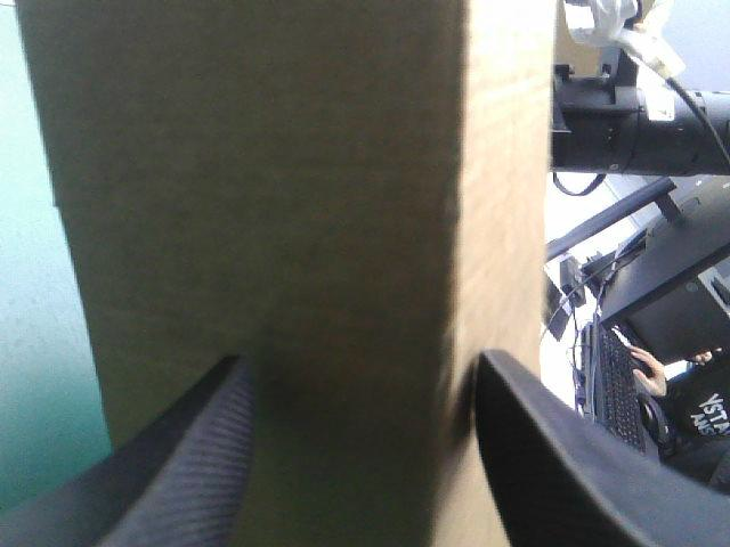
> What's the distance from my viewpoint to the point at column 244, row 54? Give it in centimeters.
10.4
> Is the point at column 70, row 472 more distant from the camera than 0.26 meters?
yes
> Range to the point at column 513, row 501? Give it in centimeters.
9.6
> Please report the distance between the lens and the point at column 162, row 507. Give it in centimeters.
6.9
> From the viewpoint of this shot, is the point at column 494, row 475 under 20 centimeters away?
yes
